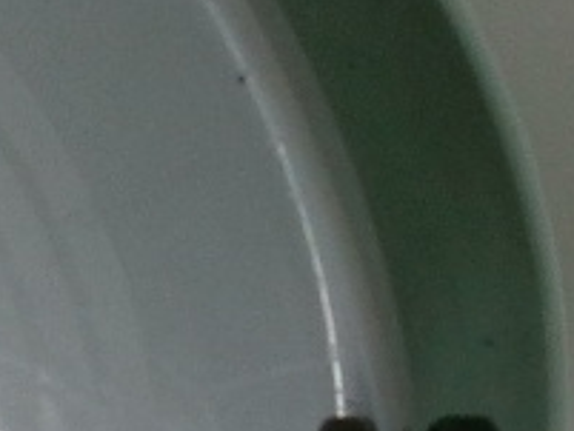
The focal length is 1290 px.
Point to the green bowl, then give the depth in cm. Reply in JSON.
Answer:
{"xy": [452, 98], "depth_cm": 15.4}

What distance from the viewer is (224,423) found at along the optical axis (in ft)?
0.475

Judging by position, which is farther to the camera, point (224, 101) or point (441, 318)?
point (441, 318)

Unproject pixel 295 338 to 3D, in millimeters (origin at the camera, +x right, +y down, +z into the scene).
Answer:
(1, 13, 140)

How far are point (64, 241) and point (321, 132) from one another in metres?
0.035

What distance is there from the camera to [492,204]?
15.5 centimetres

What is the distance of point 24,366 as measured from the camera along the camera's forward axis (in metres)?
0.150

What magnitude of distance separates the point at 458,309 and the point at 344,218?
0.059ft

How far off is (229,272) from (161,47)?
2.5cm

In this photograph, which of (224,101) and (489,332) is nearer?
(224,101)

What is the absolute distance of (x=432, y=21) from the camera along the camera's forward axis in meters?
0.153

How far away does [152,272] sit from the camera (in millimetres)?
143

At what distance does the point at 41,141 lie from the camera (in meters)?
0.142

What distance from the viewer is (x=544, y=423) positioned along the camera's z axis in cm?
15.9

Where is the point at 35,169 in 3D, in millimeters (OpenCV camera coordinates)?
(-28, -5, 143)

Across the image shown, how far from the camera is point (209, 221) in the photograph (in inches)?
5.49

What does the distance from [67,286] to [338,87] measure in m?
0.041
